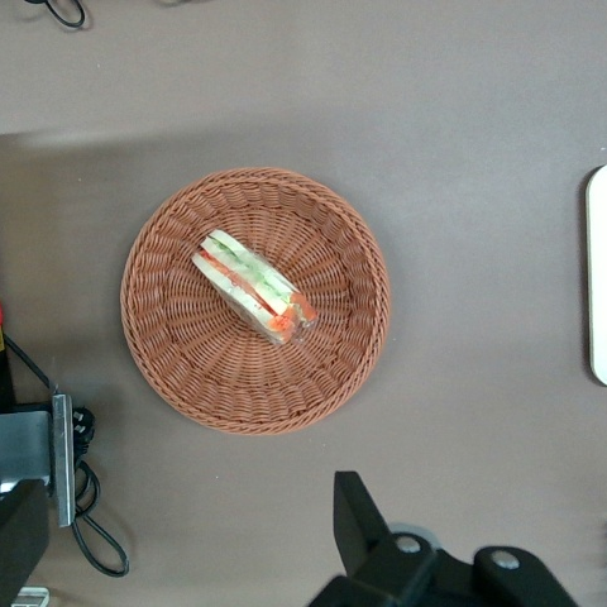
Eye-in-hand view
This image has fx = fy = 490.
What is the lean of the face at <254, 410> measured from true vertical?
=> Roughly 40 degrees
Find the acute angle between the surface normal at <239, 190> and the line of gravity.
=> Roughly 59 degrees
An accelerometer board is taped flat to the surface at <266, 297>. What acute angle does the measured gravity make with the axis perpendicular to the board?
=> Roughly 36 degrees
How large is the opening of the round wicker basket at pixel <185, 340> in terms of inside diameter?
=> Roughly 10.8 inches
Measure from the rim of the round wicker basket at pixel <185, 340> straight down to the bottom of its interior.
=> Roughly 1.8 inches
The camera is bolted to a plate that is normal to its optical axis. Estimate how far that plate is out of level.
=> Roughly 8 degrees
